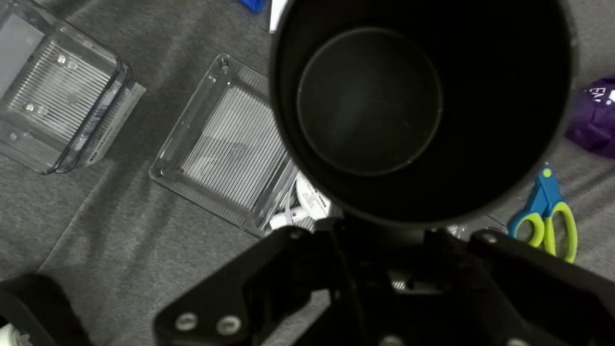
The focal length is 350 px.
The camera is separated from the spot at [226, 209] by 367 millimetres.
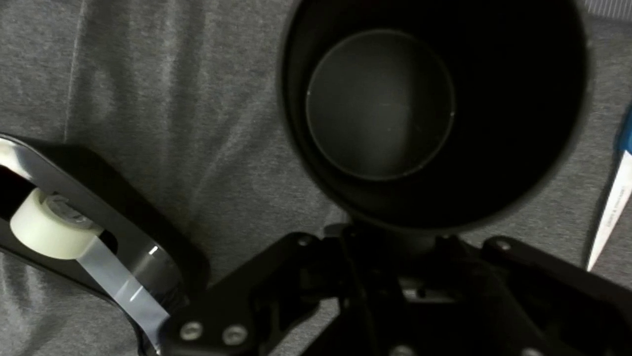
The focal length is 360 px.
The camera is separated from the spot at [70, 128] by 249 millimetres.
